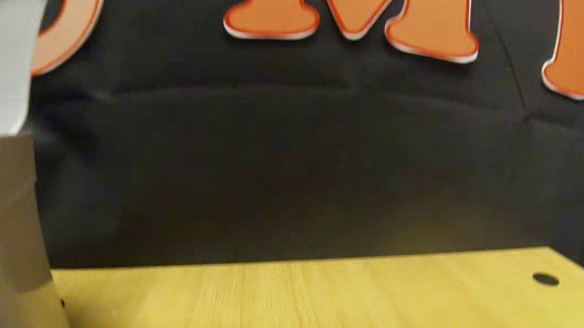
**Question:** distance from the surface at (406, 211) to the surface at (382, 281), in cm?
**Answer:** Around 15.1cm, point to point.

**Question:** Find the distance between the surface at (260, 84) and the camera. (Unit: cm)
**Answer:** Approximately 52.2cm.

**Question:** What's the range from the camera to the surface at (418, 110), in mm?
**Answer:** 546mm.

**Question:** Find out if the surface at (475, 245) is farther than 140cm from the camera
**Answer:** No.

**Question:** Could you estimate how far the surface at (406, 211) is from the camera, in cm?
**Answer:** Approximately 59.3cm.

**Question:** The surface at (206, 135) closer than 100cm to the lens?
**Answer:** Yes.

